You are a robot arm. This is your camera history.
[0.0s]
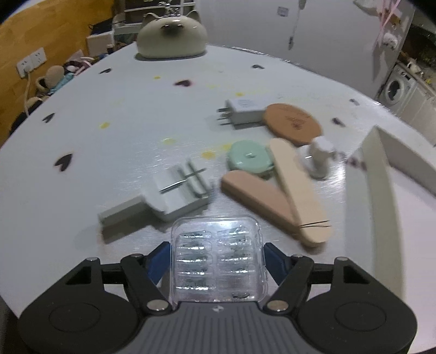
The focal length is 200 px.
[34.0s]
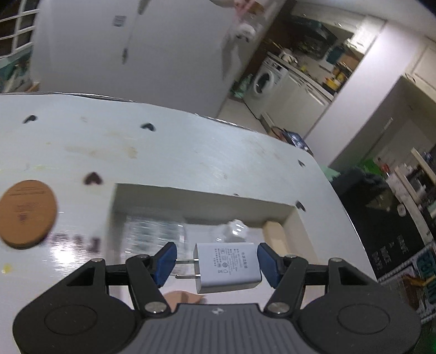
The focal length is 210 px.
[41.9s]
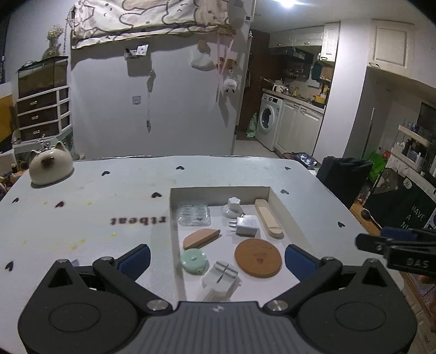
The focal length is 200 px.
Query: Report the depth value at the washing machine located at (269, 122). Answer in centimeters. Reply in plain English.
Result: Looking through the camera, the washing machine located at (269, 122) is about 285.8 centimetres away.
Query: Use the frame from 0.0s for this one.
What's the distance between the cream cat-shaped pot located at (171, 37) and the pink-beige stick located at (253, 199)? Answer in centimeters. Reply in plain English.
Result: The direct distance between the cream cat-shaped pot located at (171, 37) and the pink-beige stick located at (253, 199) works out to 41.2 centimetres.
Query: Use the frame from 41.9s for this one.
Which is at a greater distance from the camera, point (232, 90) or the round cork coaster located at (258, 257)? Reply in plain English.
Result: Out of point (232, 90) and the round cork coaster located at (258, 257), the one further from the camera is point (232, 90).
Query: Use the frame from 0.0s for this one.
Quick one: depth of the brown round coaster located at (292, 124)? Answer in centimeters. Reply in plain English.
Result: Relative to the camera, the brown round coaster located at (292, 124) sits at a depth of 26.8 centimetres.
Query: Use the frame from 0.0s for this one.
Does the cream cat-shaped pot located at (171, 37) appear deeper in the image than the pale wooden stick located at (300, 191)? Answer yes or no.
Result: Yes
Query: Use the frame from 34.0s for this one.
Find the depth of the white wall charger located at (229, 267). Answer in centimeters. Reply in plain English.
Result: The range from the camera to the white wall charger located at (229, 267) is 12.7 centimetres.
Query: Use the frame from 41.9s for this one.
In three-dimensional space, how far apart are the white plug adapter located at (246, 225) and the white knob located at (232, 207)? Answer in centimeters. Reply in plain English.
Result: The estimated distance from the white knob located at (232, 207) to the white plug adapter located at (246, 225) is 6.9 centimetres.
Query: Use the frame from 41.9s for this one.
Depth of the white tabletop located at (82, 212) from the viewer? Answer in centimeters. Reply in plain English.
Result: From the lens, the white tabletop located at (82, 212) is about 43.9 centimetres away.
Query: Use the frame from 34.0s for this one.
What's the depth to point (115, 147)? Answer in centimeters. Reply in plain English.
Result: Along the camera's viewing axis, point (115, 147) is 31.6 centimetres out.
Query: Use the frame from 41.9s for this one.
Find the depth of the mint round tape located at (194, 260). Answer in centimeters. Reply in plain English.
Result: The z-distance from the camera to the mint round tape located at (194, 260) is 36.2 centimetres.
